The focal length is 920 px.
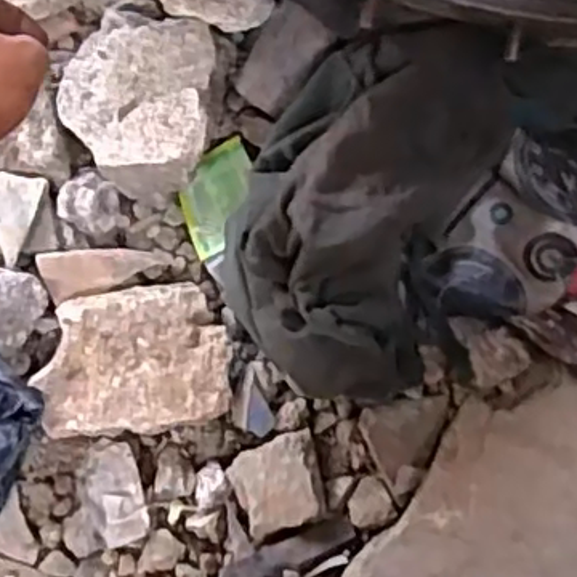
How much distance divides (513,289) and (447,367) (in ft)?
0.206

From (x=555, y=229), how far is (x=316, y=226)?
14.8 cm

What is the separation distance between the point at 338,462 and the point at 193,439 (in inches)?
3.58

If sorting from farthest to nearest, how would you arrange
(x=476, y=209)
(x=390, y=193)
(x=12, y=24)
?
1. (x=476, y=209)
2. (x=390, y=193)
3. (x=12, y=24)

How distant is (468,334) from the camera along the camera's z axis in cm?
56.5

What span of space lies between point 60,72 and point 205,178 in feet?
0.387

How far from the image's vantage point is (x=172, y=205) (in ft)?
1.946

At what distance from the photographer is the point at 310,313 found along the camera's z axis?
48.5cm

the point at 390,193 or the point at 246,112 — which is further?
the point at 246,112

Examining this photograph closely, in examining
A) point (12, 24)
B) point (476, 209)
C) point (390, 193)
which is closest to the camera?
point (12, 24)

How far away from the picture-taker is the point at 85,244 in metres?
0.587

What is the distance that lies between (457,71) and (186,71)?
0.162 m

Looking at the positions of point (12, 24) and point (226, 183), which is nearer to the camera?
point (12, 24)

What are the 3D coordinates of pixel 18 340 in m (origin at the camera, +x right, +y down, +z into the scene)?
(-0.169, 0.032, 0.569)

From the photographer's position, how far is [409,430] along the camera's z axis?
571 mm

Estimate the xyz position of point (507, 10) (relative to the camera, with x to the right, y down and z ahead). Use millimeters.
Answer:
(116, -149, 490)

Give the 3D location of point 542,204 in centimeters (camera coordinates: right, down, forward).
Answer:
(14.0, -4.8, 52.5)

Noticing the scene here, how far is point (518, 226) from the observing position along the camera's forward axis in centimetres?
54.4

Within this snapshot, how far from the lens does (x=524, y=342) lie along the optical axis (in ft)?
1.857

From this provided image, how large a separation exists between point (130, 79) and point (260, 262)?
15.4cm

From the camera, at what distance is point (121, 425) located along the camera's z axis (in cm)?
56.2

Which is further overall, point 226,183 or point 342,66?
point 226,183

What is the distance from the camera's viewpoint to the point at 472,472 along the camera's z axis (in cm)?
55.5
